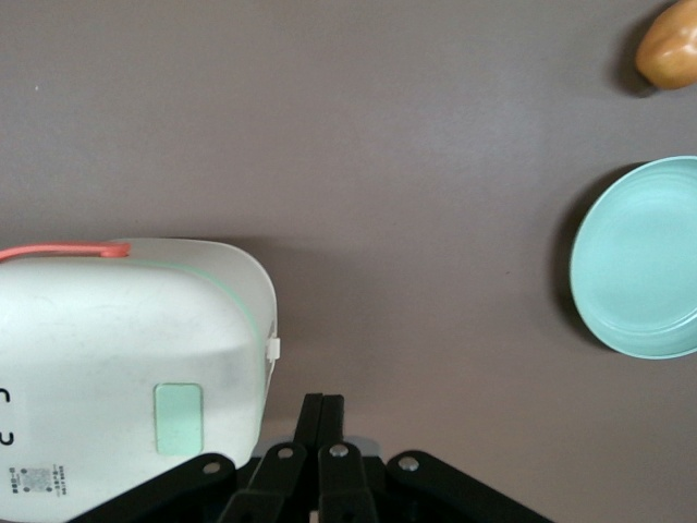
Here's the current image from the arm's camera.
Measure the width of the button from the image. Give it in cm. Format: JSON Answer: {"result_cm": 3}
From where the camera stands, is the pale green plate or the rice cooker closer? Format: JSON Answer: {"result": "rice cooker"}
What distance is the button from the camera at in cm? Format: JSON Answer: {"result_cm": 23}
